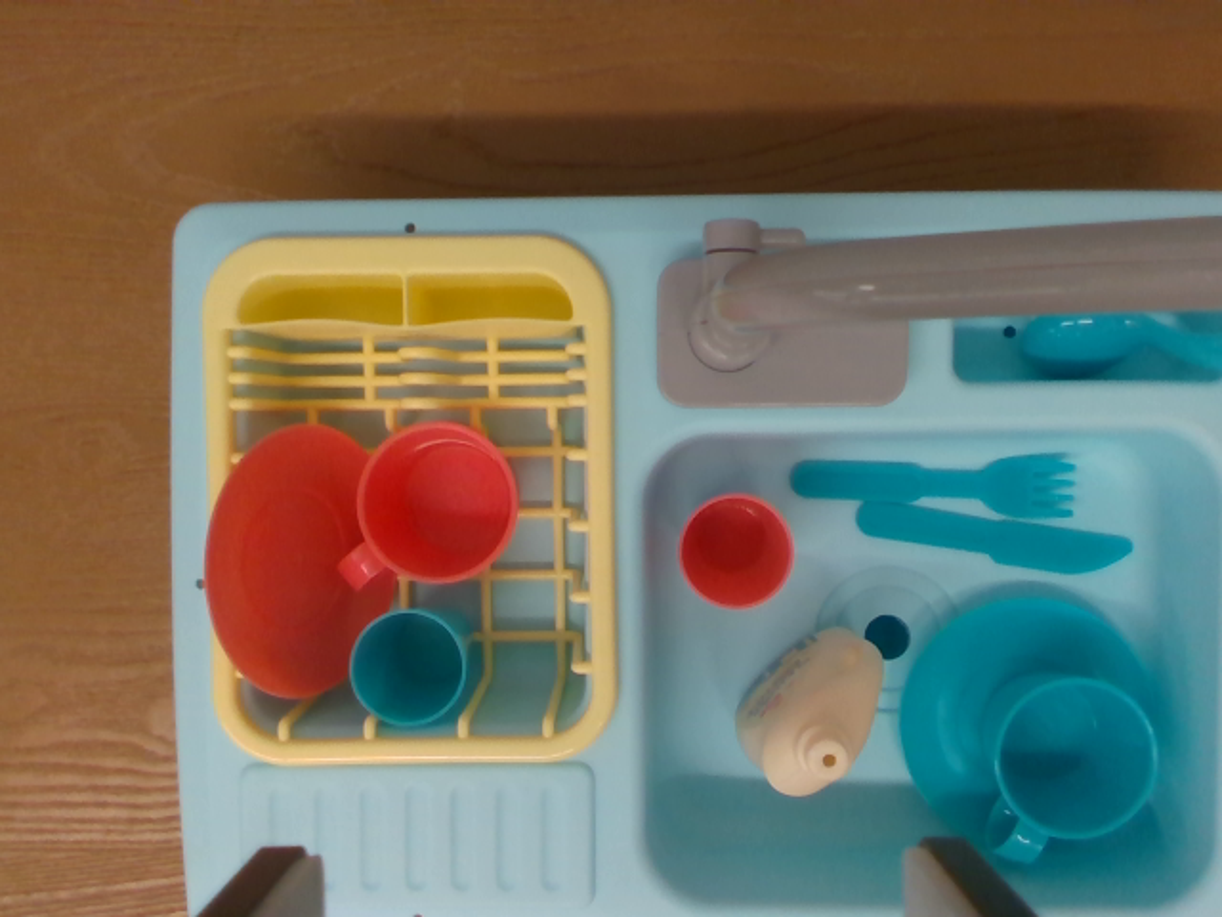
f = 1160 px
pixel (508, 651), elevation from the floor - 38 millimetres.
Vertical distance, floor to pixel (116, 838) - 0 millimetres.
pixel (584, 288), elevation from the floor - 107 millimetres.
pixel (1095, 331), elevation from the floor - 84 millimetres.
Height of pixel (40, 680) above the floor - 0 millimetres.
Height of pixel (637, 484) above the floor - 97 millimetres.
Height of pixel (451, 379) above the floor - 73 millimetres.
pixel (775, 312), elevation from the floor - 245 millimetres.
